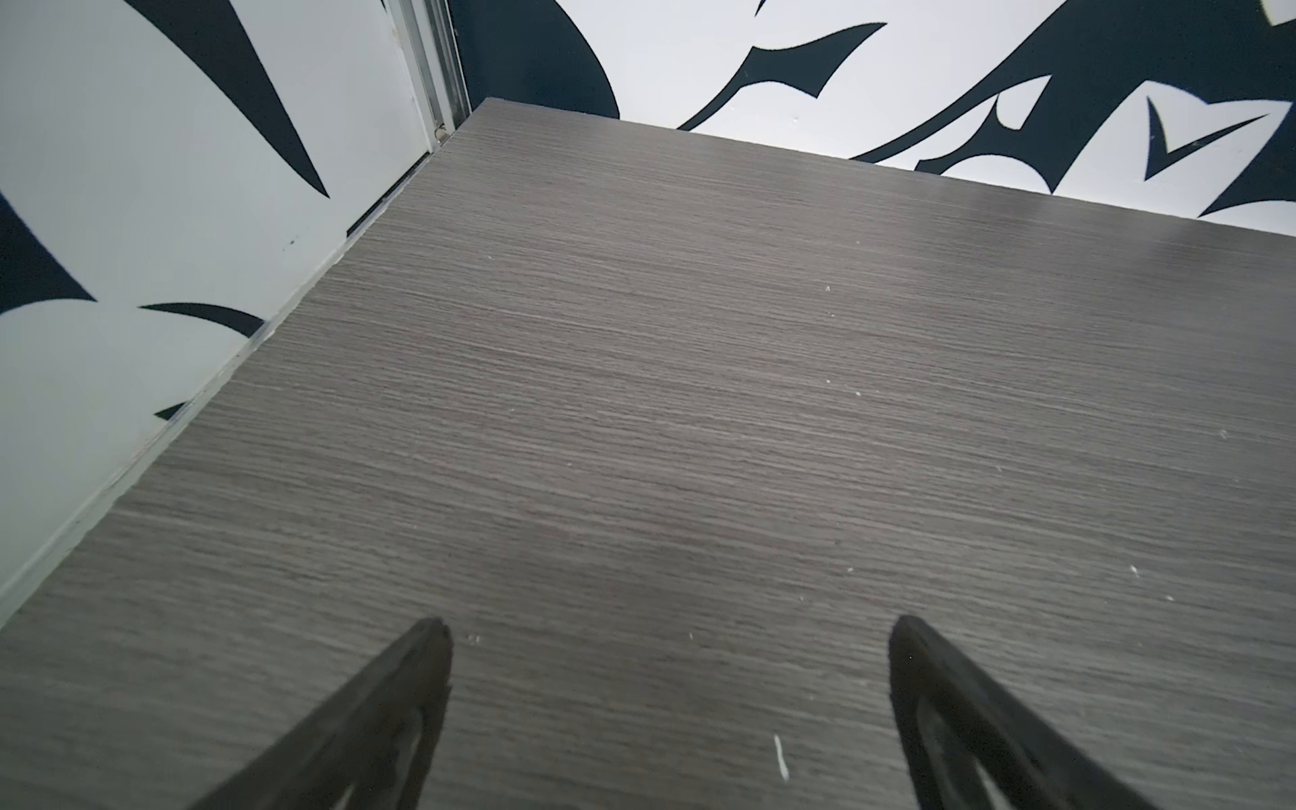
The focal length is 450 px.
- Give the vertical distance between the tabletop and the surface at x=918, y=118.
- 25 mm
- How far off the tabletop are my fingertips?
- 62 mm
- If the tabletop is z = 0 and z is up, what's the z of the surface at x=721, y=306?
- 0 mm
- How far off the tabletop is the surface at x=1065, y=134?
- 30 mm
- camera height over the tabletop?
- 167 mm
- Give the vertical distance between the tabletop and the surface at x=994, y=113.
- 37 mm
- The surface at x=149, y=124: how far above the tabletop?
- 57 mm
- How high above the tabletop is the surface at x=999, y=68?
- 65 mm
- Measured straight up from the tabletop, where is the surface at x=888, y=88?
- 43 mm
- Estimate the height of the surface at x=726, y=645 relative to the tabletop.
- 0 mm
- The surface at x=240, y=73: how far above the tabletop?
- 61 mm
